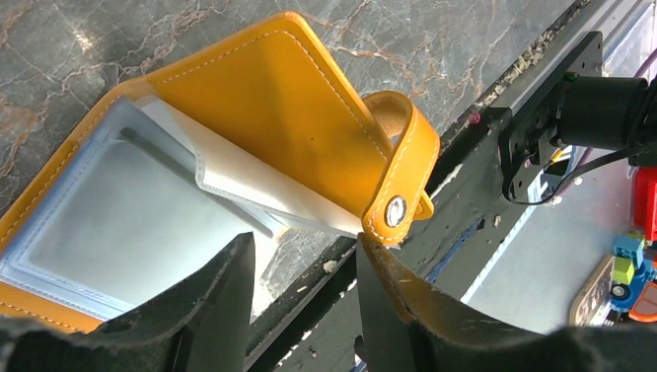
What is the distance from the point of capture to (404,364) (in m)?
0.074

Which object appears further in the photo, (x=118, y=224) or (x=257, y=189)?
(x=118, y=224)

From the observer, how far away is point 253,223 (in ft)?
0.643

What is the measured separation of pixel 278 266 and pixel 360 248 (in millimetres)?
98

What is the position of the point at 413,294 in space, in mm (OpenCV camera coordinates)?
(18, 23, 91)

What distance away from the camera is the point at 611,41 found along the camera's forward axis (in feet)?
1.609

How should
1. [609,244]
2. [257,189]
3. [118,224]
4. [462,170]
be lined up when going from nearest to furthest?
[257,189]
[118,224]
[462,170]
[609,244]

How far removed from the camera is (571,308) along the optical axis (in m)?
0.605

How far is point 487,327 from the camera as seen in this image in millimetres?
70

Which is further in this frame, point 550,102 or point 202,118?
point 550,102

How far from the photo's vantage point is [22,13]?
0.125m

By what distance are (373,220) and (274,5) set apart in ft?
0.377

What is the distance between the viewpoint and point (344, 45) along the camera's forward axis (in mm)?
217

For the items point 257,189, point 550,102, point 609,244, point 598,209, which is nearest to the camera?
point 257,189

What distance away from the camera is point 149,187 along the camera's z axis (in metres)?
0.160

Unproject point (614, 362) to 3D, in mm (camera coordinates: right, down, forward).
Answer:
(21, 13, 32)

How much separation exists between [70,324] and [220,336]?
9.6 centimetres

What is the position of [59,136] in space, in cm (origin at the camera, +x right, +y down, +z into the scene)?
(-9.0, -1.6, 13.9)

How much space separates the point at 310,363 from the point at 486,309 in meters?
0.224

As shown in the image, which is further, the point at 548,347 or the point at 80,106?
the point at 80,106

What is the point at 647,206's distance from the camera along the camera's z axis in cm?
68.9

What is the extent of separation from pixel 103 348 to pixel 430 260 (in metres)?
0.298

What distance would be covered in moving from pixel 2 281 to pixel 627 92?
424mm
